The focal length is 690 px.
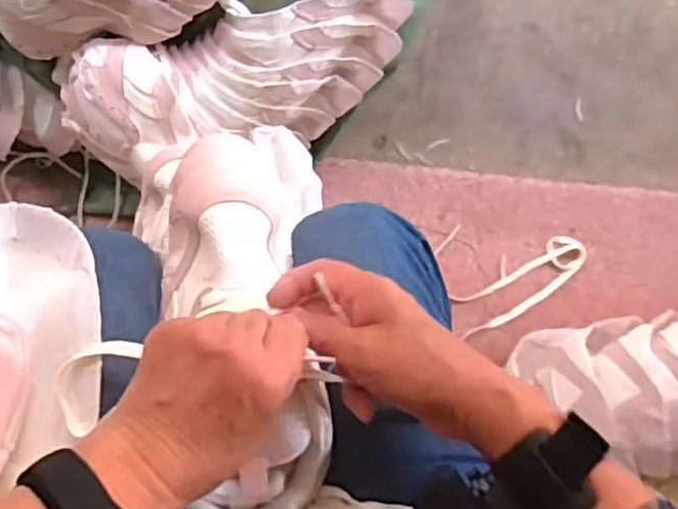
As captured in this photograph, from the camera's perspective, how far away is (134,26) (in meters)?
0.692

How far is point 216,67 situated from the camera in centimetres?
71.5

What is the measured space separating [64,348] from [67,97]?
427 millimetres

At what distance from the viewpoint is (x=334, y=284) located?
0.392 m

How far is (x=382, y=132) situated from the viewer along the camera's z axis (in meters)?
0.993

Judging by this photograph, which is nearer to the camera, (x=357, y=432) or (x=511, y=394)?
(x=511, y=394)

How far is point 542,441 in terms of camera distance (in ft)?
1.118

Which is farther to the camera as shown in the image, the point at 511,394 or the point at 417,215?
the point at 417,215

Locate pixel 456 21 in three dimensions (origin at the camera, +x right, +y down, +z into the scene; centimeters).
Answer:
(17.5, -35.2, 104.4)

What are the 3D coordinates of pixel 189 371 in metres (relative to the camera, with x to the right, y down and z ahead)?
(-0.071, 0.054, 0.325)

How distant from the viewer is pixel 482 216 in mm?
969

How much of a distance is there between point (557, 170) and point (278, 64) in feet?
1.589

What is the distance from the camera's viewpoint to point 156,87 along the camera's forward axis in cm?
69.5

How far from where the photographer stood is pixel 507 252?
0.964m

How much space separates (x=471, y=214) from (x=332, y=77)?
0.999 feet

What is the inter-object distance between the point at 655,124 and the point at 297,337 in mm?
887

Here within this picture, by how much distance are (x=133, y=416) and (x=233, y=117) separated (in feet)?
1.537

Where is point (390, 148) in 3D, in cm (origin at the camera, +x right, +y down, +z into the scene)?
(7.0, -15.1, 98.3)

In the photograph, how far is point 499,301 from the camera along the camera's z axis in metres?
0.959

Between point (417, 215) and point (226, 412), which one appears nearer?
point (226, 412)

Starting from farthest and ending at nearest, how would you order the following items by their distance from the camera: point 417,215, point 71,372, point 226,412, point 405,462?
1. point 417,215
2. point 405,462
3. point 71,372
4. point 226,412

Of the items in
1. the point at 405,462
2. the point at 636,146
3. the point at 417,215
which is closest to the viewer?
the point at 405,462

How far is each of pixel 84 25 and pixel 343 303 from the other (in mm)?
497
